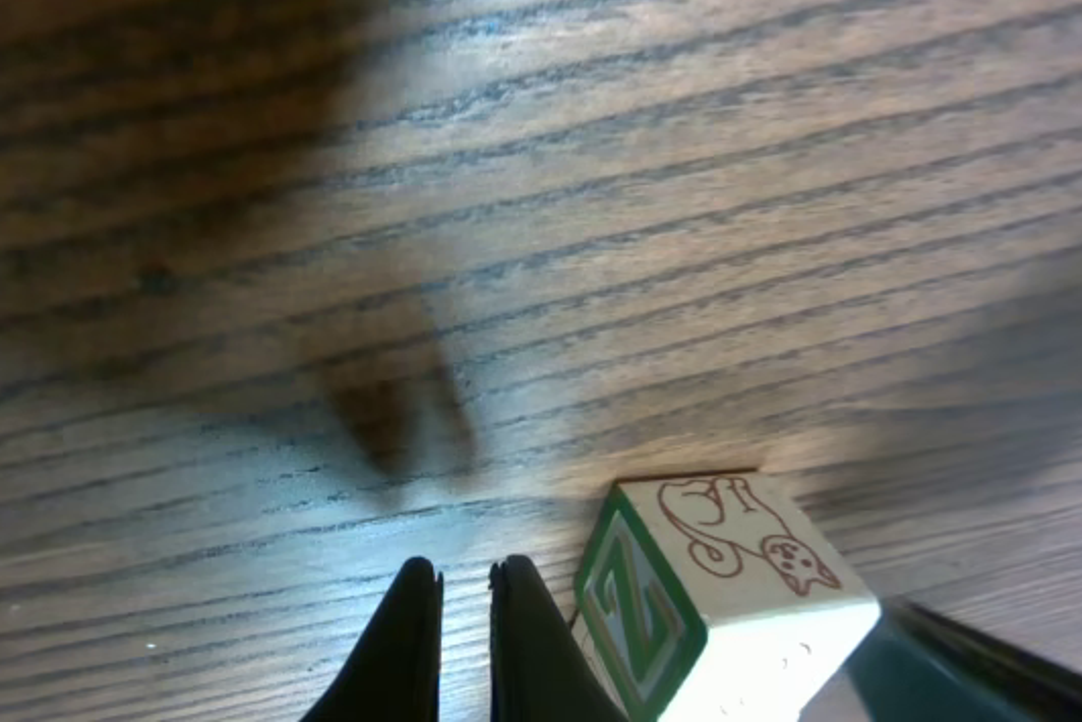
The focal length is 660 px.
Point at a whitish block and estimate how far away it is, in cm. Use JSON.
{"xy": [727, 607], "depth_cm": 9.1}
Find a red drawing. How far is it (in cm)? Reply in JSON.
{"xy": [723, 517], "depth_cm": 10.7}
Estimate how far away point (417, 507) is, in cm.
10.3
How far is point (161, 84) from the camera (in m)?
0.06
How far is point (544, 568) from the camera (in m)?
0.12
